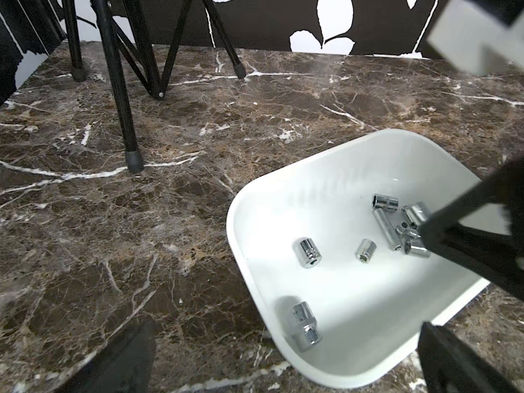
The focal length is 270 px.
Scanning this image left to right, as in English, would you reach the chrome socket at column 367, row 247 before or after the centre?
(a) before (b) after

(b)

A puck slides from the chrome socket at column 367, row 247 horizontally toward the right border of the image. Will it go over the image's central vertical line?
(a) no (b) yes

(a)

